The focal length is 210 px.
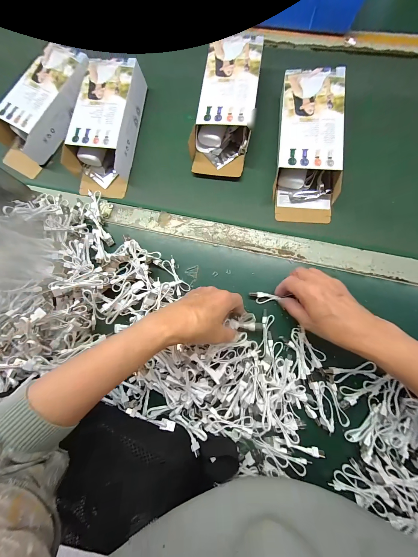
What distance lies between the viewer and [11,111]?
40.3 centimetres

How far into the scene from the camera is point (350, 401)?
0.993ft

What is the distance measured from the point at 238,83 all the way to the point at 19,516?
59.4cm

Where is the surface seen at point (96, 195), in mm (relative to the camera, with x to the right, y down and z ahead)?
(-215, -158, 409)

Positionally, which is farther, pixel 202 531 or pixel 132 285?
pixel 132 285

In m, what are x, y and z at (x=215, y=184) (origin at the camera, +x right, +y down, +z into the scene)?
(0.013, -0.174, 0.400)

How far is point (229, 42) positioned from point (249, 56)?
1.93 inches

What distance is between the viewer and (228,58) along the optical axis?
38.4 centimetres

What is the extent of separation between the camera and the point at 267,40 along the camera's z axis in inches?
17.34

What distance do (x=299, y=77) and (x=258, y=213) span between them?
0.235 metres

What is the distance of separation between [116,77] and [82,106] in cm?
8.1

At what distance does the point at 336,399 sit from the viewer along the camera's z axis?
31.0 cm

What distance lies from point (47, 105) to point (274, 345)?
1.928 ft

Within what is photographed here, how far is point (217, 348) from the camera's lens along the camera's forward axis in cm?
31.1

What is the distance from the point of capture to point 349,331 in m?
0.241

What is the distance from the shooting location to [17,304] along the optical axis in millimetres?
300

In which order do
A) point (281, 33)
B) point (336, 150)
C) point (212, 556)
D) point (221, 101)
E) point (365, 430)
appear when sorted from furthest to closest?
point (281, 33), point (221, 101), point (336, 150), point (365, 430), point (212, 556)

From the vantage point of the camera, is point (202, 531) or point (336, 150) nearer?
point (202, 531)

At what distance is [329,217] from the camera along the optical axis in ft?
1.216

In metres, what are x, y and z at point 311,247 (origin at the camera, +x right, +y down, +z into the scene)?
(0.172, -0.052, 0.361)

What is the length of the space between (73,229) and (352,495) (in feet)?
1.900

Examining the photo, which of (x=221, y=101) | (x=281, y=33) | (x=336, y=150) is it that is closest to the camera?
(x=336, y=150)

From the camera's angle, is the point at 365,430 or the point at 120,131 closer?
the point at 365,430
